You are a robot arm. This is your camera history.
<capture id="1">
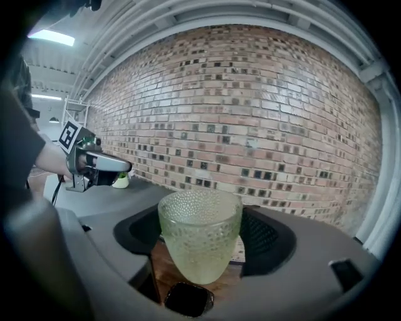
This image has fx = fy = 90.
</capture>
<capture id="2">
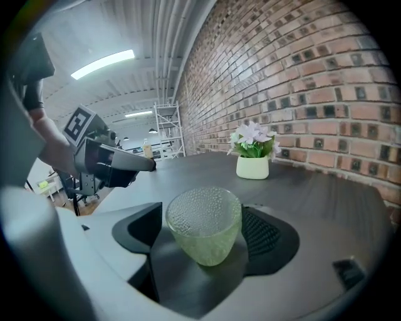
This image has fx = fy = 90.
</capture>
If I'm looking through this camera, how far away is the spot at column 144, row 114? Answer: 347.6 cm
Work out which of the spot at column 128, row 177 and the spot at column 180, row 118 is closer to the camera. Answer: the spot at column 128, row 177
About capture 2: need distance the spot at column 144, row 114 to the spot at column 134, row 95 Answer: 102.4 cm
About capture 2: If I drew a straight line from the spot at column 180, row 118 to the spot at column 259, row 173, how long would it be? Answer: 246.3 cm
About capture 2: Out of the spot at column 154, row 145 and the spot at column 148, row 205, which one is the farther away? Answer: the spot at column 154, row 145
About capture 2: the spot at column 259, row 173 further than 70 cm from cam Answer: no
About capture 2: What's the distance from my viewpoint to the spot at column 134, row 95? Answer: 249.9 cm
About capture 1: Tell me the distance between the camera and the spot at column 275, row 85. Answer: 41.8 cm
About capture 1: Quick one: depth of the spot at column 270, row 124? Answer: 46.6 cm
